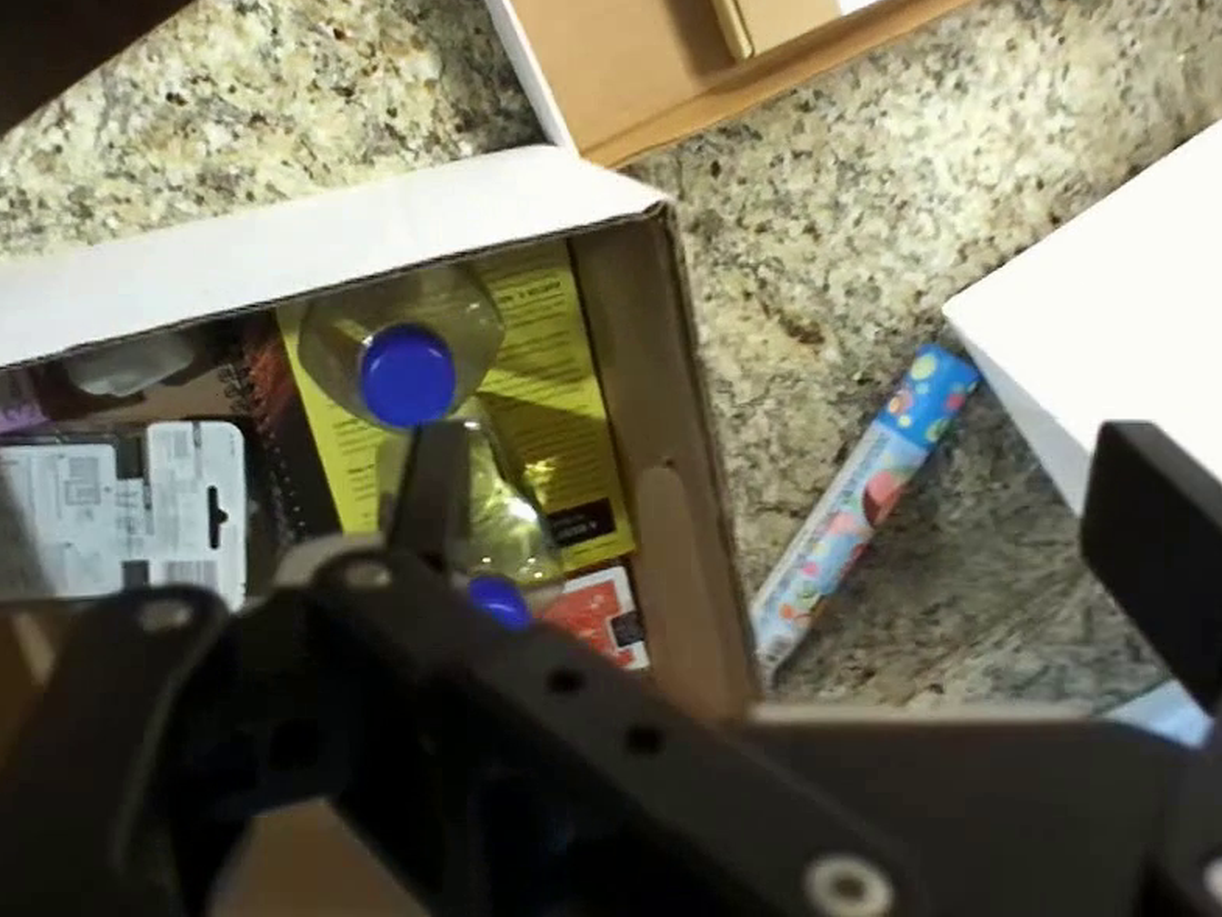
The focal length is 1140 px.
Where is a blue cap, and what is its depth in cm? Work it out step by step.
Location: (411, 361)
Opposite edges: (360, 376), (455, 376)
Size in the image = 455 − 360 = 95 px
Real size ≈ 2.9 cm
Distance from the camera = focal length × real size ÷ size in the image = 1140 × 2.9 ÷ 95 = 34.8 cm
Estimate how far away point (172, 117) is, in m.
0.53
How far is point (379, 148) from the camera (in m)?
0.55
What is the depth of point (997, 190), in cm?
62.2
